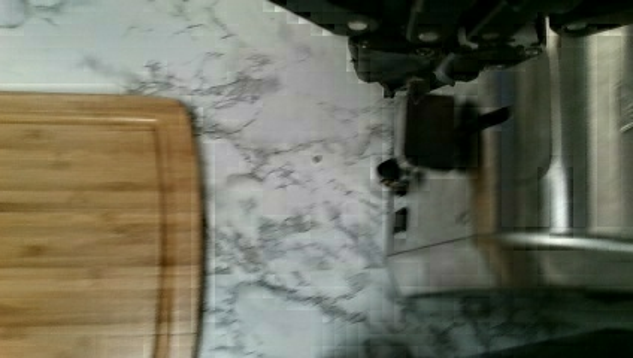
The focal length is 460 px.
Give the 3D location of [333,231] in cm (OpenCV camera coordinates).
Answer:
(0.8, 4.4, 35.4)

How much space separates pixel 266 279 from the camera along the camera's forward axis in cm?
33.9

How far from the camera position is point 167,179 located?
0.328 metres

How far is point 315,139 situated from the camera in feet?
1.211

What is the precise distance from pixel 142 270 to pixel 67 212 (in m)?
0.064

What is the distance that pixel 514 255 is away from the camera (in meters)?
0.201

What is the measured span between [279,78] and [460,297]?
0.737ft

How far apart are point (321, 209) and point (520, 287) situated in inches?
7.01

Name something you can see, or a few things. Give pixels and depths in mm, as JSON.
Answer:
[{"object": "lever", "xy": [429, 133], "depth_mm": 224}]

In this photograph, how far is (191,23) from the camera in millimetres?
380

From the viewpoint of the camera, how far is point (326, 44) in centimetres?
39.0

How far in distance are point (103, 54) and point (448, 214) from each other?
0.292 meters

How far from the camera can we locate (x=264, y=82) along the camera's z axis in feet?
1.229

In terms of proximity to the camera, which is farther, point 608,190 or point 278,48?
point 278,48

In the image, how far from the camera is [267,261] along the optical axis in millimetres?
342

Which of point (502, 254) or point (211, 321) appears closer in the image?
point (502, 254)

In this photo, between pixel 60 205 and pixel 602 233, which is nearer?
pixel 602 233

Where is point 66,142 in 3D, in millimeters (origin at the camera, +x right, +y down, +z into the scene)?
(-180, -22, 324)
